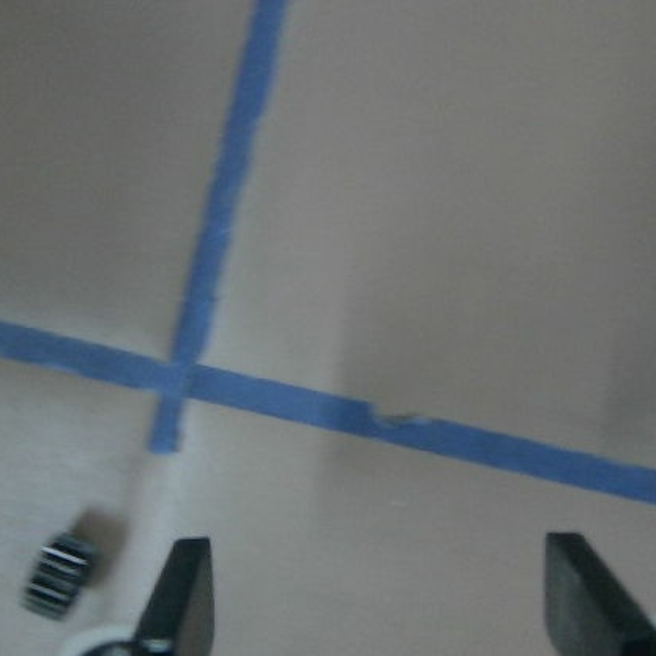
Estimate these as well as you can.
how wide would u say the gear is
A) 28 millimetres
B) 14 millimetres
Answer:
B)
how long is the gear actually, not in the image
Answer:
25 millimetres
